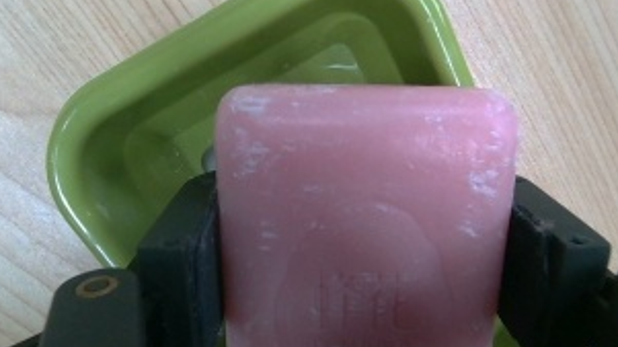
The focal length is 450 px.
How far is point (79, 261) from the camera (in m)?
0.13
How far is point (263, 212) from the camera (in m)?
0.08
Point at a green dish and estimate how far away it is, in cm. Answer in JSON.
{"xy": [339, 21], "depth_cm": 11.2}
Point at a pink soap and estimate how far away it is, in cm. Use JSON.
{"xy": [366, 171], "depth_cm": 7.4}
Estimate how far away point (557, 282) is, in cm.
7.2
